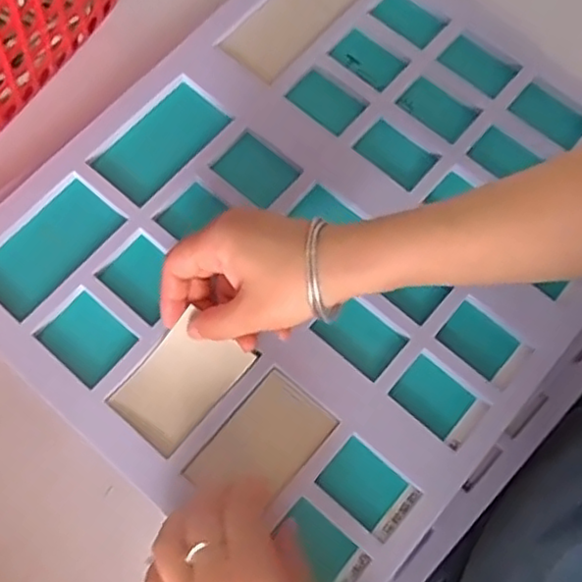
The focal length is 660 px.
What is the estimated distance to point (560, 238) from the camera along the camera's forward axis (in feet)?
1.136

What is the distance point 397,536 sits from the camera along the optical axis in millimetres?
398

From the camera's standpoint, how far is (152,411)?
0.407 meters

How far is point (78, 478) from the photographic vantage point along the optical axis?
489mm

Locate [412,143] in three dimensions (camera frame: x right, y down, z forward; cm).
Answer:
(8.8, -10.7, 49.2)

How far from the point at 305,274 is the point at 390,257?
45mm

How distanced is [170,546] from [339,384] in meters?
0.146

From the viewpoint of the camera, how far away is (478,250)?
1.149ft

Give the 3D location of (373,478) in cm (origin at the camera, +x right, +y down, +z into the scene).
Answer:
(5.1, 11.8, 41.4)

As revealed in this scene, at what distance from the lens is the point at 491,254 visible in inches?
13.89

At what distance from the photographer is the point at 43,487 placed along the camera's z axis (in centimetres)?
48.2

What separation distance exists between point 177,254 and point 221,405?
10.2 cm

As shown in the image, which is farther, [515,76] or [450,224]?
[515,76]

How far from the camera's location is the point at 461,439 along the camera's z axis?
1.400 ft

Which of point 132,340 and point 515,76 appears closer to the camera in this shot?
point 132,340

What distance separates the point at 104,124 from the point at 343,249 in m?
0.217

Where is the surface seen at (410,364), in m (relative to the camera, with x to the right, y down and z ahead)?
(0.078, 0.048, 0.435)

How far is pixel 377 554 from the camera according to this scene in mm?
393

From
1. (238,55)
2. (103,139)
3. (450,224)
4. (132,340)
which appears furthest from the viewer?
(238,55)

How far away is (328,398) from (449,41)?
0.983 feet

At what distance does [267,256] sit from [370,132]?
0.178 m

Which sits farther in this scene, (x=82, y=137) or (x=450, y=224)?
(x=82, y=137)

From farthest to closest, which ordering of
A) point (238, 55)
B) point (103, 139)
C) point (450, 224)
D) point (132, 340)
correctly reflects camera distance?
1. point (238, 55)
2. point (103, 139)
3. point (132, 340)
4. point (450, 224)
